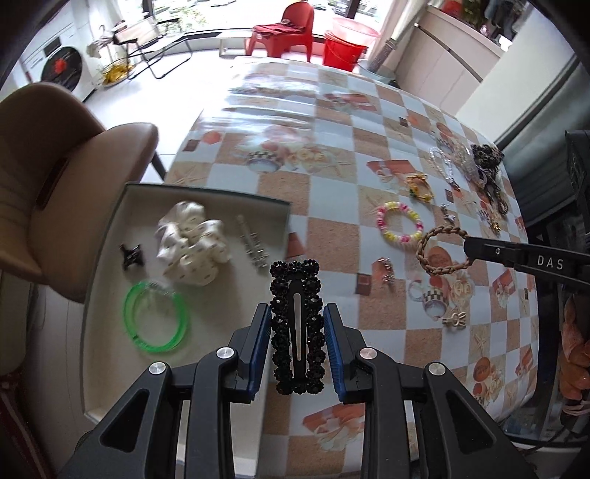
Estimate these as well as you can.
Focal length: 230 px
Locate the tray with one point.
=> (207, 197)
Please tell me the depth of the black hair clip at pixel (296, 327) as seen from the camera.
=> 0.11 meters
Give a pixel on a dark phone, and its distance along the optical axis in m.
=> I can't tell, because I don't see any dark phone.
